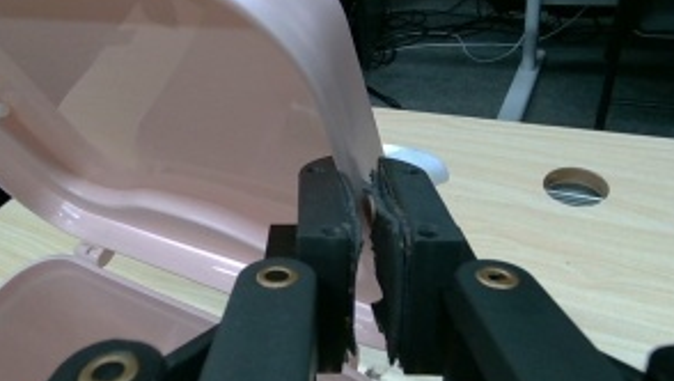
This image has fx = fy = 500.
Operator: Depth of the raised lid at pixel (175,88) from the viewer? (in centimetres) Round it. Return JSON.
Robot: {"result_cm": 18}
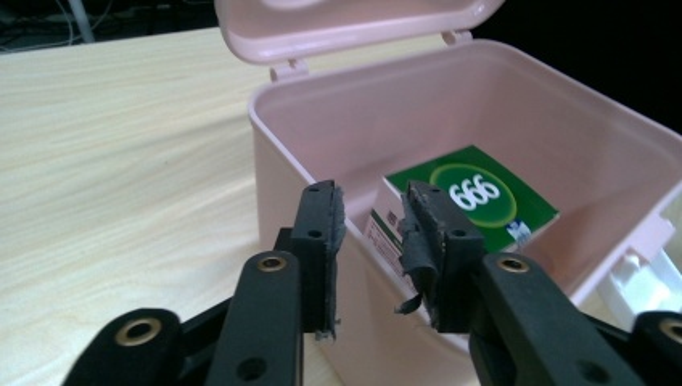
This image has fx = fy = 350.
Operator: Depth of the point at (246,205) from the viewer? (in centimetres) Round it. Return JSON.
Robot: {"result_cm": 28}
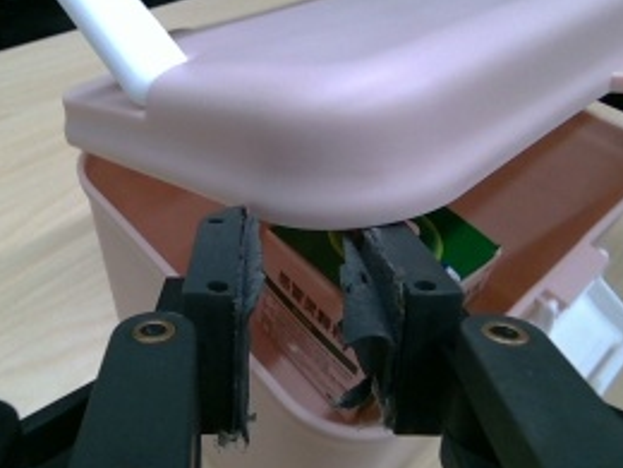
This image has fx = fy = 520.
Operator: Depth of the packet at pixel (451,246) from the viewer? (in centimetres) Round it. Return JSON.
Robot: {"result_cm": 25}
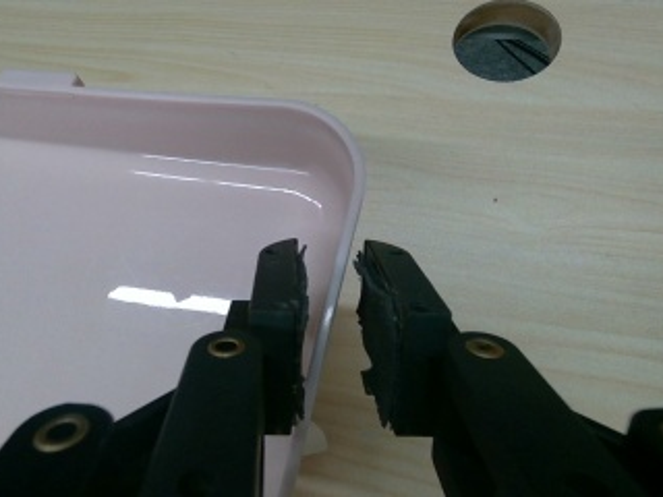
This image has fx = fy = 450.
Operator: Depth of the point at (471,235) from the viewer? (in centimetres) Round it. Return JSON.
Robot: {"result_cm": 20}
